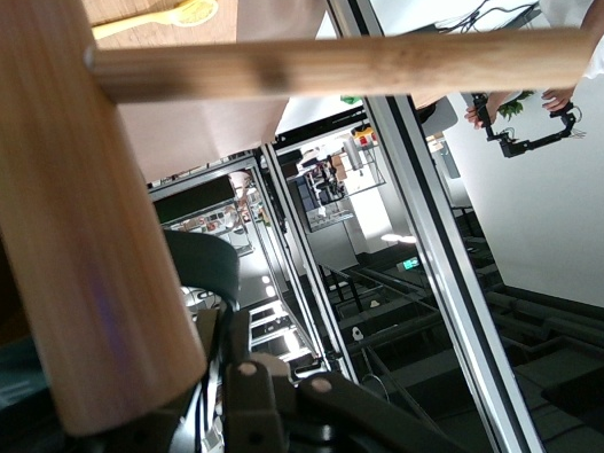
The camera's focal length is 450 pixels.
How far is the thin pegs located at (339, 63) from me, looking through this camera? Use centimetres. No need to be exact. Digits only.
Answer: 7
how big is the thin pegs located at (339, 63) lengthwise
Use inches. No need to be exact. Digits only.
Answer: 3
